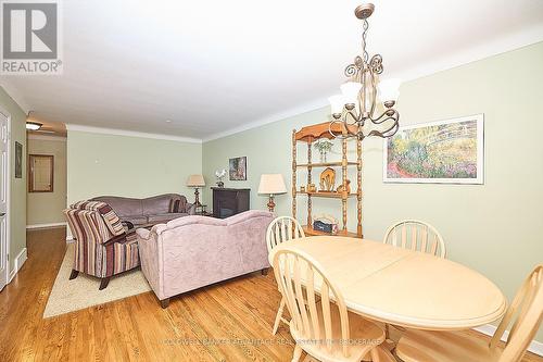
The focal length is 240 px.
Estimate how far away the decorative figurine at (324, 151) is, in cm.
330.5
